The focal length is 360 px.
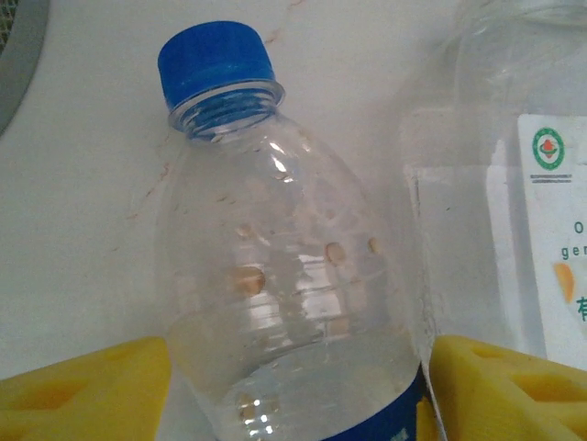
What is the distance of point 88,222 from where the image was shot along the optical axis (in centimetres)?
11.9

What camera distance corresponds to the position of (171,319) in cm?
10.7

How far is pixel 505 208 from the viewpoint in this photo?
149mm

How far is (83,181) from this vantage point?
0.394 feet

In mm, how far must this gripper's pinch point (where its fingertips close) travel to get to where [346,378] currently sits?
16

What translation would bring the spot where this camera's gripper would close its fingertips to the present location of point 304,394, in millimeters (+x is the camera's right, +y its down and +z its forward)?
(1, 3, -15)

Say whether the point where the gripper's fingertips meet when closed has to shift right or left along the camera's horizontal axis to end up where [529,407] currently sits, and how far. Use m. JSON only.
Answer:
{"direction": "right", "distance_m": 0.037}

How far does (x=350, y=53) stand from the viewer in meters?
0.142

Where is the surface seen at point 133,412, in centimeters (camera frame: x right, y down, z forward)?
(-3.4, 4.1, 7.6)

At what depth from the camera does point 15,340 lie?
11.2 cm

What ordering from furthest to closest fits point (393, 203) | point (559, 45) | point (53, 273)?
point (559, 45)
point (393, 203)
point (53, 273)

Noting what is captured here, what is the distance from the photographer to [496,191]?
0.489ft

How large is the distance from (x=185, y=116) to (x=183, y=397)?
91 millimetres

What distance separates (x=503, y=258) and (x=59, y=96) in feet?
0.582

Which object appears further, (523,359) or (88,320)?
(88,320)

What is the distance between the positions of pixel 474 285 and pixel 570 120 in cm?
8.9

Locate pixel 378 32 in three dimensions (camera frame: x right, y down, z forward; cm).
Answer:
(3.4, -7.6, 14.6)

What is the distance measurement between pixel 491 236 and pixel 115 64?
0.157 meters

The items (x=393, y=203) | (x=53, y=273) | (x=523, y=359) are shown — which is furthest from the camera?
(x=393, y=203)

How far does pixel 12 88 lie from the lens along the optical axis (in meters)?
0.114

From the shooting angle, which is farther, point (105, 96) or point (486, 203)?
point (486, 203)

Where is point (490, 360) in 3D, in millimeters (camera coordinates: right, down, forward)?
(41, 29, 75)

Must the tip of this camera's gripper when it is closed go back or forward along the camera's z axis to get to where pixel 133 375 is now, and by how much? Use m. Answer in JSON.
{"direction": "back", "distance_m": 0.017}

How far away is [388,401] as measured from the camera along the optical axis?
0.080 metres

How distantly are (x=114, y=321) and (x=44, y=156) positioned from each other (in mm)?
59

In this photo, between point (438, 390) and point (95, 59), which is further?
point (95, 59)
